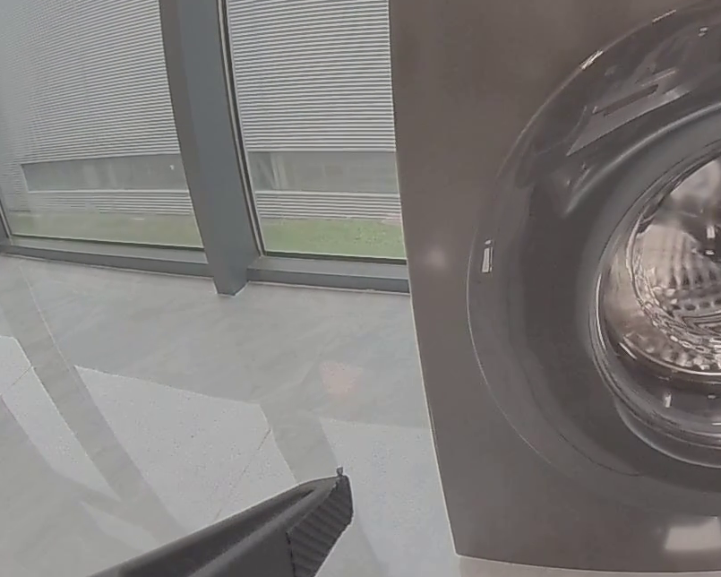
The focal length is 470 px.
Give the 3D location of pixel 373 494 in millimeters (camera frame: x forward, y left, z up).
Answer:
(750, -4, -330)

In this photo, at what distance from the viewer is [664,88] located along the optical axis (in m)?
0.209

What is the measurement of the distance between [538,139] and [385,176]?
0.971 metres

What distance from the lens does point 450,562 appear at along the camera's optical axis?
618 mm

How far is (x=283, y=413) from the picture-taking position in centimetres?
95.5

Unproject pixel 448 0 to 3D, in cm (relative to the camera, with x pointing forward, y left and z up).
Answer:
(26.1, -4.3, 18.0)

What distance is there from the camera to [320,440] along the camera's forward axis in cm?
87.6

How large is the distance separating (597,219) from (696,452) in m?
0.278

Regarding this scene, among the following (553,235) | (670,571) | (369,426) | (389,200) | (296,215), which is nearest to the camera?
(553,235)

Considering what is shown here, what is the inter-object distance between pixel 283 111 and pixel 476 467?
1.034 metres

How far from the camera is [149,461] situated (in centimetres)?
89.7

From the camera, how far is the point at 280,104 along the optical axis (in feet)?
3.977

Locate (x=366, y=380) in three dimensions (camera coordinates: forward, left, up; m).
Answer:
(0.992, -0.008, -0.188)

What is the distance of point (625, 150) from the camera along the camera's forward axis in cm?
23.9

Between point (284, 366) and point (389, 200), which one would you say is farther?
point (389, 200)

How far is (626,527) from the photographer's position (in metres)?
0.452

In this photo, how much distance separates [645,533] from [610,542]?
47 millimetres

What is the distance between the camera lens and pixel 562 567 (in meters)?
0.544

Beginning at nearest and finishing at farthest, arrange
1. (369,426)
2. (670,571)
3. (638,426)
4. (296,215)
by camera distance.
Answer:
(638,426) → (670,571) → (369,426) → (296,215)

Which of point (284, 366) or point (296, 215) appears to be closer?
point (284, 366)

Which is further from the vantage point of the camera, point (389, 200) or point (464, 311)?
point (389, 200)

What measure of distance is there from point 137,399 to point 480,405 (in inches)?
35.06

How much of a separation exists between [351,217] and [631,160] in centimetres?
107.9
